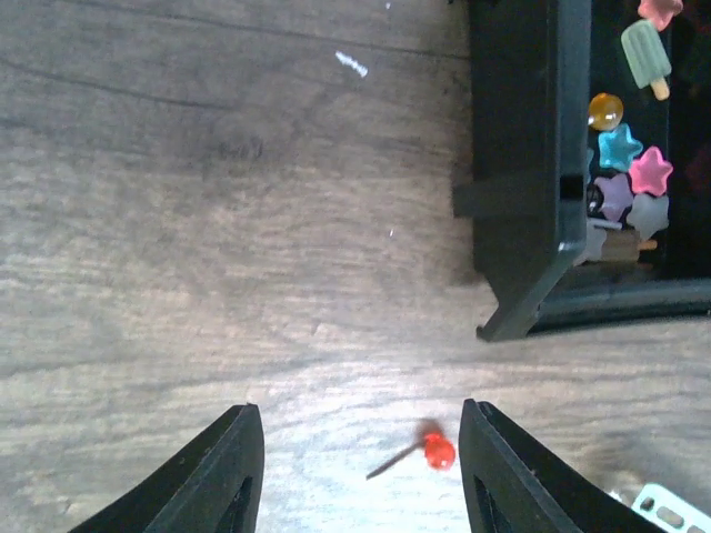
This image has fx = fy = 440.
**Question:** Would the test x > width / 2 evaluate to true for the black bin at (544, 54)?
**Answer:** yes

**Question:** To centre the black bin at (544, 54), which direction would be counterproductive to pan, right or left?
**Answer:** left

